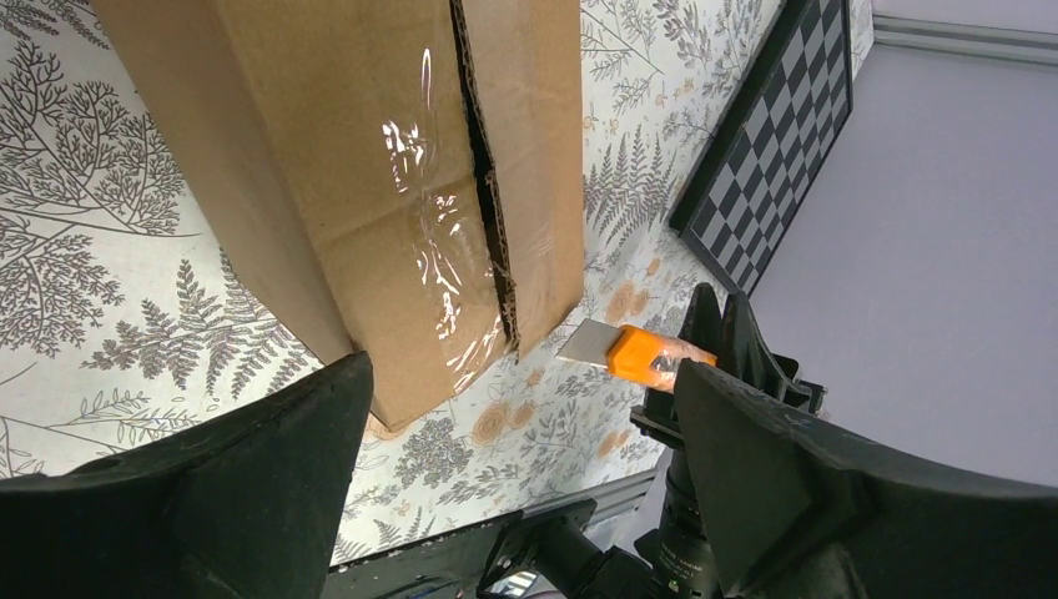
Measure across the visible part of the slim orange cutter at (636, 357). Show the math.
True size ~ 2.2 cm
Edges: (630, 380), (645, 331)
Apparent size = sqrt((645 - 630)**2 + (380 - 331)**2) = 51 px
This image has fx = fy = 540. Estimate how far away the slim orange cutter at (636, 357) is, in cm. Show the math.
Distance from the camera = focal length * true size / apparent size = 540 * 2.2 / 51 = 23.3 cm
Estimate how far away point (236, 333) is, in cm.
24.6
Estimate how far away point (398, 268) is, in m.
0.141
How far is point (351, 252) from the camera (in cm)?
12.9
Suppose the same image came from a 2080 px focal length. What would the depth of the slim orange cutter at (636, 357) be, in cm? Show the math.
Distance from the camera = focal length * true size / apparent size = 2080 * 2.2 / 51 = 89.7 cm
